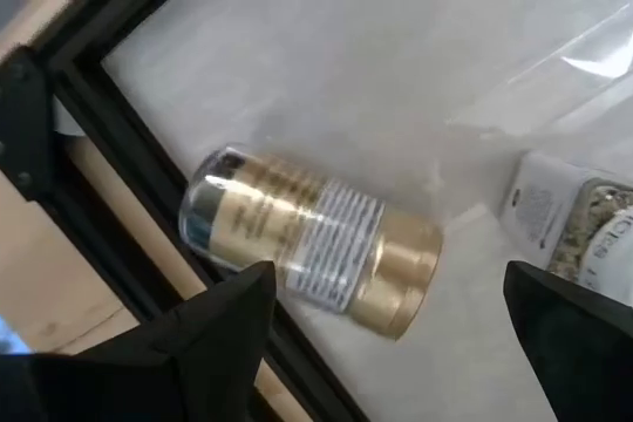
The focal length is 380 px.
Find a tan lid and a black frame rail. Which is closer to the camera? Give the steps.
Tan lid: at (396, 270), depth ≈ 16.0 cm
Black frame rail: at (123, 152), depth ≈ 20.8 cm
Compare the depths: 16.0 < 20.8
Closer: tan lid
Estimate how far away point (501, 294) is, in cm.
22.3
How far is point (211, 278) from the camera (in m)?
0.220
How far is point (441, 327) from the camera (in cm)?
23.4
